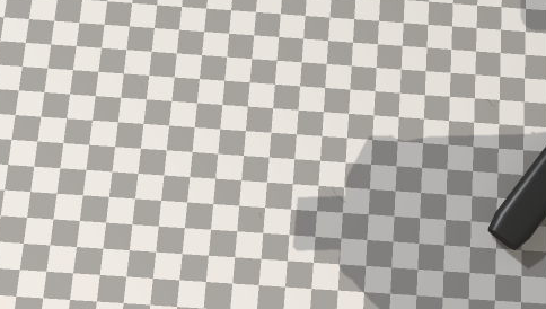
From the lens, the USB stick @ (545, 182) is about 28.7 cm away.
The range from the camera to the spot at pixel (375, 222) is 29.3 cm.
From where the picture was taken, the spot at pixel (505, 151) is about 29.8 cm away.
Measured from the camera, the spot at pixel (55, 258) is 29.4 cm away.
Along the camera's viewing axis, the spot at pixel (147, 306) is 28.9 cm out.
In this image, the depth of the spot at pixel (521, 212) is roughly 28.4 cm.
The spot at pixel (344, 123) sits 30.2 cm from the camera.
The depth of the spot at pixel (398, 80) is 30.5 cm.
